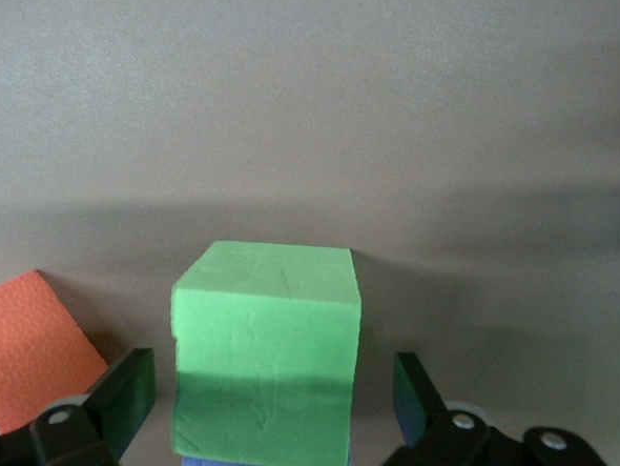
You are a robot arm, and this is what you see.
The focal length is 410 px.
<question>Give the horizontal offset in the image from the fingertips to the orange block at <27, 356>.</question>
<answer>left by 10.1 centimetres</answer>
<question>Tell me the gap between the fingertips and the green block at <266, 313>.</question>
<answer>about 5.5 centimetres</answer>
